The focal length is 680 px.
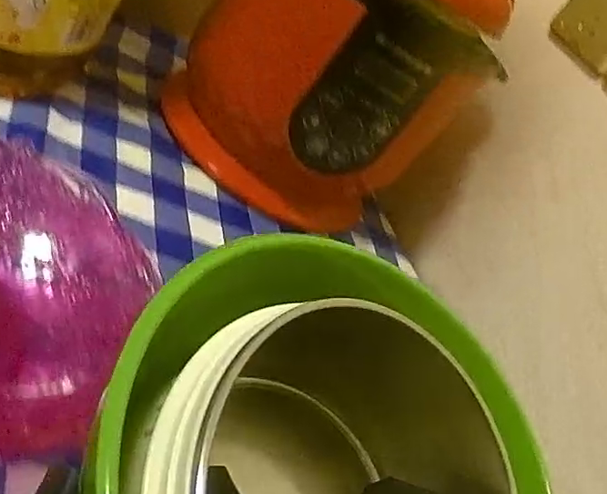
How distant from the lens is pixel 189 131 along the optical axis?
52.3cm

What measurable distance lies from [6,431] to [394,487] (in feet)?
0.454

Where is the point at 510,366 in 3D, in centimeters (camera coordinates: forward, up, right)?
(52.6, -9.1, 17.0)

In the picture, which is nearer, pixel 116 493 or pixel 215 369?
pixel 116 493

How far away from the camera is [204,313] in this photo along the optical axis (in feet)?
0.536

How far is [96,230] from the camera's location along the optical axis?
12.72 inches

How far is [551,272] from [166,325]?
44.0 cm

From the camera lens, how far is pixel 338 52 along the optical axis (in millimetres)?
444

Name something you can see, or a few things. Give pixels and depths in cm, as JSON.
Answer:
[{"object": "cooker", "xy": [341, 40], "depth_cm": 43.9}, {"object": "green bowl", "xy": [402, 292], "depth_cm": 19.5}, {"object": "steel bowl", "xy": [388, 376], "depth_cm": 19.3}]

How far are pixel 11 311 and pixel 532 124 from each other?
1.515 ft

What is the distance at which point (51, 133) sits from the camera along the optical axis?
0.435m

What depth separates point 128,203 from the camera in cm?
43.5

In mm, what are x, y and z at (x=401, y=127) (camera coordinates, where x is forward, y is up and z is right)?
(485, 86, 73)

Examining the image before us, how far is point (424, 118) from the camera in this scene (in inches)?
19.31

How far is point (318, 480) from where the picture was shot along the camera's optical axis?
0.653 feet

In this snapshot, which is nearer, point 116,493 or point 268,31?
point 116,493

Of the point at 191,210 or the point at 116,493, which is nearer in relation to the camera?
the point at 116,493

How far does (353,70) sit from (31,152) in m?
0.223
